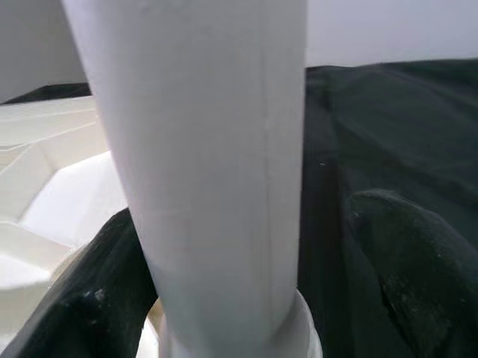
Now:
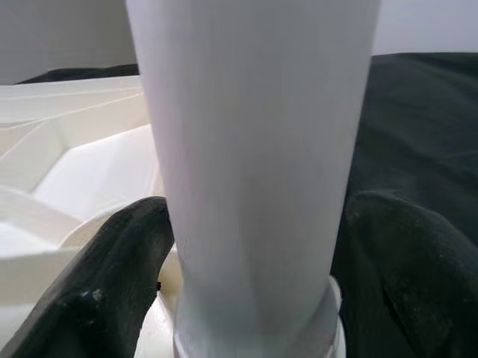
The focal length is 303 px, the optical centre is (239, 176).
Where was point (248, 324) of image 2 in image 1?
out of view
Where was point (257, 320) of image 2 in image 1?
out of view
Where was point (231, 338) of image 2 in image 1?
out of view
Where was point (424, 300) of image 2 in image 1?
on the gripper
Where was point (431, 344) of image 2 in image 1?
on the gripper
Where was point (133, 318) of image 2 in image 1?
on the gripper
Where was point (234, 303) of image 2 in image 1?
out of view
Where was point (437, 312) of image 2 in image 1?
on the gripper
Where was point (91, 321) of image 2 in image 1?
on the gripper
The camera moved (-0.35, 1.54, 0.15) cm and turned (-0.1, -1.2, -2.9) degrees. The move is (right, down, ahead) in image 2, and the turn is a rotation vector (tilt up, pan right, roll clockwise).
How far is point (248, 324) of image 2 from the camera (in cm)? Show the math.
In image 1: out of view, so can't triangulate
Depth by eye: about 7.2 cm
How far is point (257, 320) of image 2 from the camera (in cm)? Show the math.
In image 1: out of view, so can't triangulate
Depth by eye: about 7.1 cm
